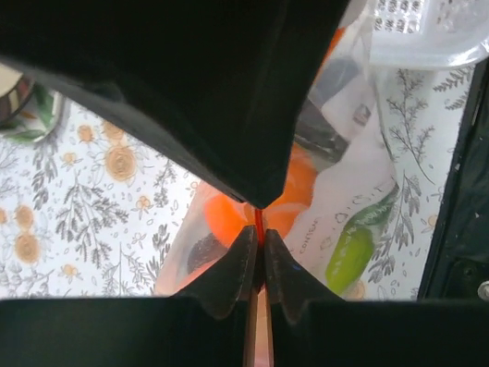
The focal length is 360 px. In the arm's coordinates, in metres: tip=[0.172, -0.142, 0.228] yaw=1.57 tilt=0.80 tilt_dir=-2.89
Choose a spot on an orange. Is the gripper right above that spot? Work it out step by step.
Orange: at (297, 201)
Spot straight below the gripper: (317, 187)
Offset right in the image ≈ 0.012 m, after correcting for the viewing angle (in raw pixels, the point is left of the landing spot)
Offset up in the image ≈ 0.013 m, after correcting for the viewing angle (in raw pixels, the point is below the landing spot)
Image right, in the arm's axes = (cos(yaw), sin(yaw)) = (cos(1.57), sin(1.57)) = (0.001, 1.000)
Image up, in the arm's axes = (-sin(yaw), cos(yaw)) = (-1.000, 0.001)
Move = offset right × image right + offset up × image up = 0.012 × (0.001, 1.000) + 0.013 × (-1.000, 0.001) = (-0.013, 0.012) m
Target = tip + move = (0.172, -0.142) + (-0.013, 0.012) = (0.159, -0.130) m
Distance to move = √((-0.013)² + 0.012²) = 0.018 m
Lined up (within 0.02 m)? 0.018 < 0.02, so yes
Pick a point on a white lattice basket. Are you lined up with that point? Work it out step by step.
White lattice basket: at (441, 17)
Spot straight below the gripper: (317, 187)
Offset right in the image ≈ 0.104 m
Offset up in the image ≈ 0.151 m
Image right, in the arm's axes = (cos(yaw), sin(yaw)) = (cos(1.57), sin(1.57)) = (0.001, 1.000)
Image up, in the arm's axes = (-sin(yaw), cos(yaw)) = (-1.000, 0.001)
Move = offset right × image right + offset up × image up = 0.104 × (0.001, 1.000) + 0.151 × (-1.000, 0.001) = (-0.151, 0.104) m
Target = tip + move = (0.172, -0.142) + (-0.151, 0.104) = (0.021, -0.038) m
Distance to move = √((-0.151)² + 0.104²) = 0.183 m
Lined up (within 0.02 m)? 0.183 ≥ 0.02, so no
